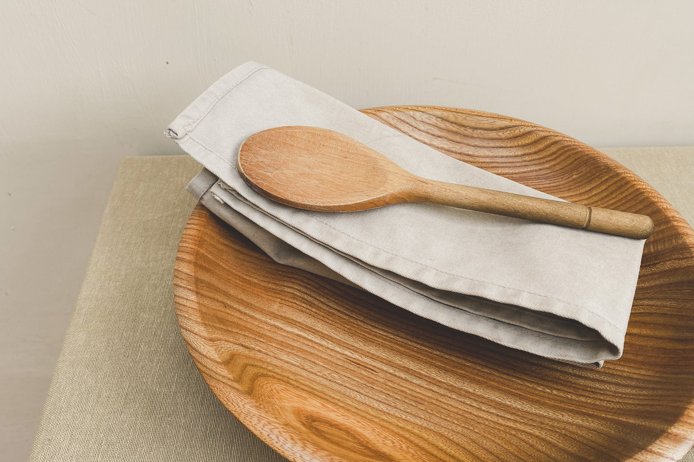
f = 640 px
How long is the folded linen napkin at pixel (399, 239) from one end to the other?
28.8 centimeters
How long is the wooden spoon from one end to the other?
25.0 centimeters
How long is the spoon handle from one end to the other?
13.8 centimeters
Depth to the folded linen napkin at pixel (399, 239), please.
37.3 centimeters
